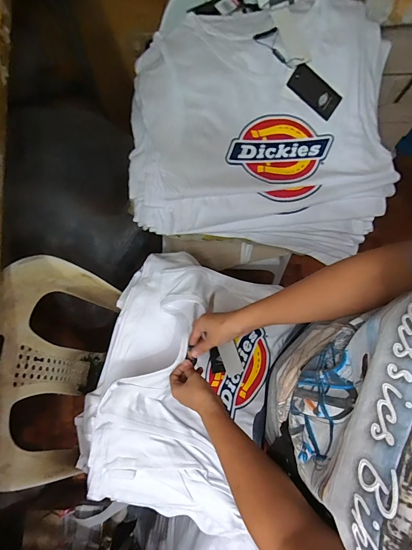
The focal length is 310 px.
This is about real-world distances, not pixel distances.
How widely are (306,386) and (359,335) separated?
75 millimetres

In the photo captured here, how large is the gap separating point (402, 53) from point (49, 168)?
95.5 cm

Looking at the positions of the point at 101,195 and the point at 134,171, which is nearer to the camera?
the point at 134,171

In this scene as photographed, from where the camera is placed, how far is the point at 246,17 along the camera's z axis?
2.372 ft

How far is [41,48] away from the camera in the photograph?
1056mm

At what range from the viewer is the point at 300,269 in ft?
4.540

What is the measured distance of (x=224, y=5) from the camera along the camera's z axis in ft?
2.456

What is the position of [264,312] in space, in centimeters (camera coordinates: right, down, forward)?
(8.1, 6.1, 44.3)

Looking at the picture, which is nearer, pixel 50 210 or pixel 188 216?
pixel 188 216

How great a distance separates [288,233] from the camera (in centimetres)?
71.8

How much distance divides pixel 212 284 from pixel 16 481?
0.494m

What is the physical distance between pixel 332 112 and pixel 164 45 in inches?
13.71

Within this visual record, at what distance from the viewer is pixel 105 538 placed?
88.8 centimetres

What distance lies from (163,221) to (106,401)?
13.99 inches

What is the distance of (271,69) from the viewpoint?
2.265 feet

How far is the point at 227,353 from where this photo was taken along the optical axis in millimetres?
659

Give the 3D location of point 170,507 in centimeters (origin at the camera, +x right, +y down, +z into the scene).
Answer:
(-6.9, 45.1, 52.5)

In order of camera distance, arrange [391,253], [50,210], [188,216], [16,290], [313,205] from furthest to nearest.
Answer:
[50,210] > [313,205] > [188,216] > [16,290] > [391,253]

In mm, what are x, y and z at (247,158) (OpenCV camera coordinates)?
(76, -206, 654)

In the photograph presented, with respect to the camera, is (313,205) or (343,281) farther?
(313,205)

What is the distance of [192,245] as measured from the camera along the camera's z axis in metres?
0.807

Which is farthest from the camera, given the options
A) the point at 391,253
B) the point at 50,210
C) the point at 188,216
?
the point at 50,210

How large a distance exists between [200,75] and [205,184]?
0.663 ft
